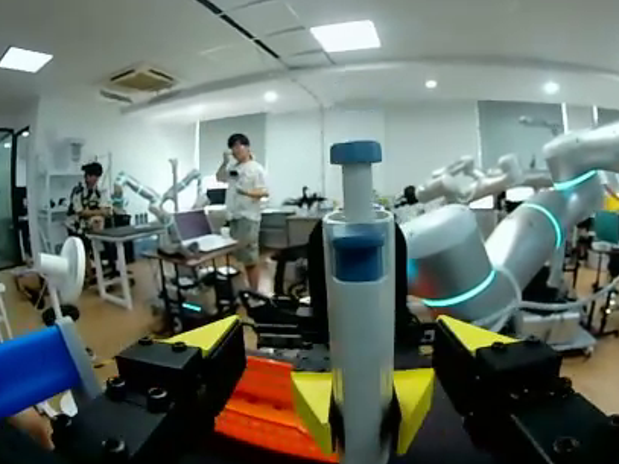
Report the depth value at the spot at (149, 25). About 2.15 m.
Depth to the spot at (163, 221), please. Maybe 2.77 m.
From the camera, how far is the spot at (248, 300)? Around 1.94 m.
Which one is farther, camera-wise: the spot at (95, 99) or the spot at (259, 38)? The spot at (95, 99) is further.
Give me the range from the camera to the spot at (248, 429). Estimated at 0.43 m.
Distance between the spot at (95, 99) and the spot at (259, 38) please Around 3.10 m.
